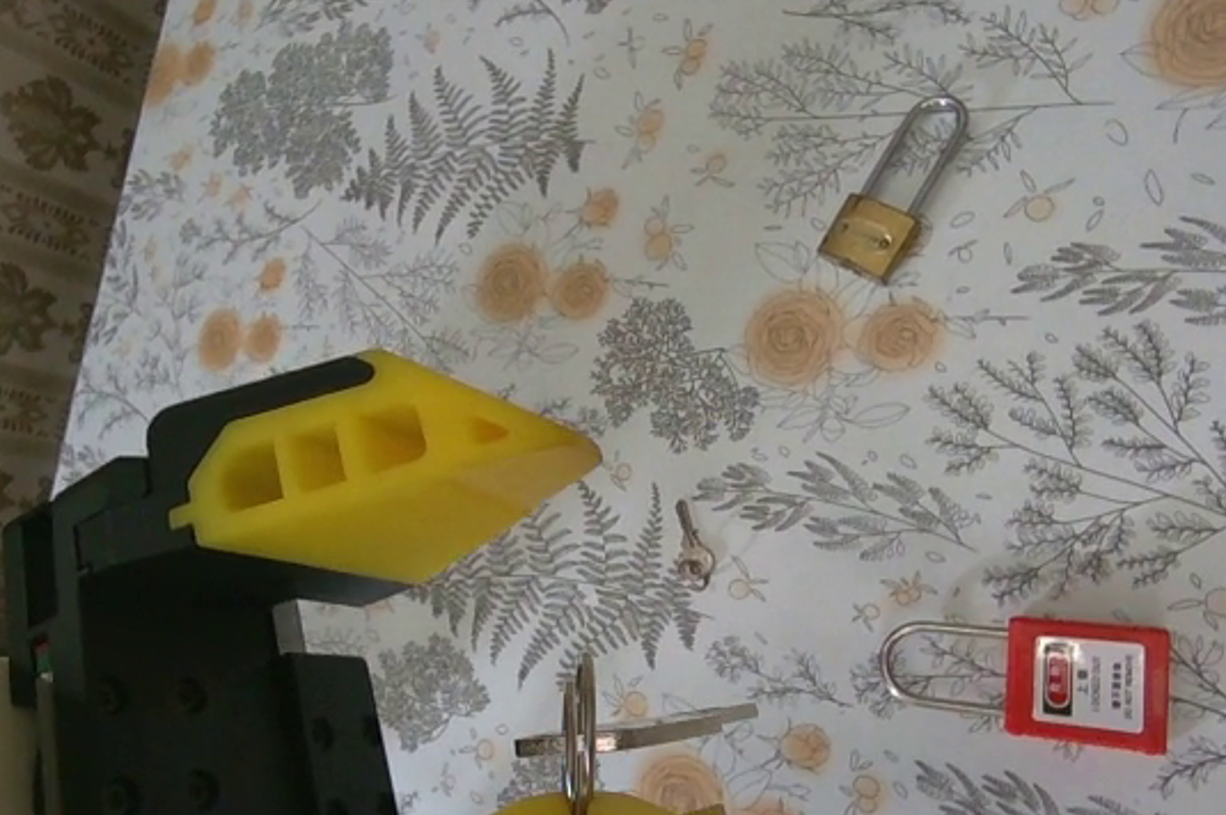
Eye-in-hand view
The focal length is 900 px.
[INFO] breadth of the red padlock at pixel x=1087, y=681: 3.7 cm
